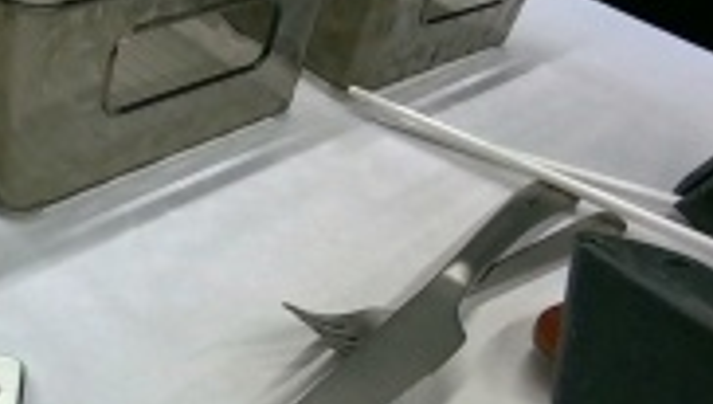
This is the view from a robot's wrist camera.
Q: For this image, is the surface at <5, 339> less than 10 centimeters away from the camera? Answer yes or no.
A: No
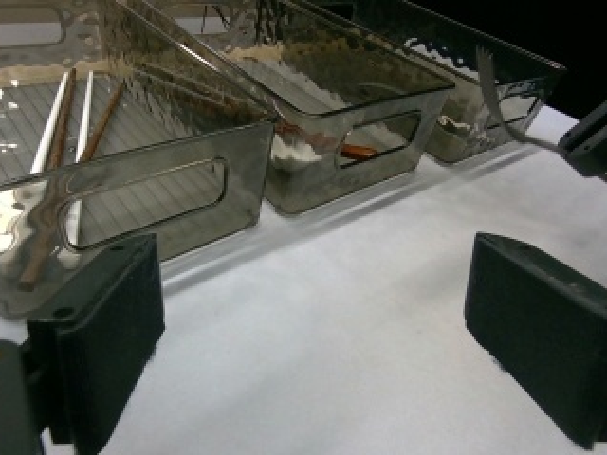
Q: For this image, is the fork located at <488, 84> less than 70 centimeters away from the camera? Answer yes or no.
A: Yes
